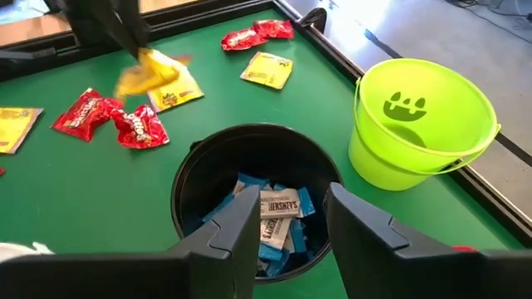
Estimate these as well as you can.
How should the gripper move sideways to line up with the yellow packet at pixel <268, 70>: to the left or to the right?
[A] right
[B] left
B

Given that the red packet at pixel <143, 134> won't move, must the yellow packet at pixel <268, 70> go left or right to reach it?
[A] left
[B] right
A

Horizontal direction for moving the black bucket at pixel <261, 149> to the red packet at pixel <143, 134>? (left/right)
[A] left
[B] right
A

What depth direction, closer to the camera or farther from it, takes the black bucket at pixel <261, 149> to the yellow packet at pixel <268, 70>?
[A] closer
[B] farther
B

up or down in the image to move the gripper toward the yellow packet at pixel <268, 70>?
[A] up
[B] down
A

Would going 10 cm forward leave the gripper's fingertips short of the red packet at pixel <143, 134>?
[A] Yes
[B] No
A

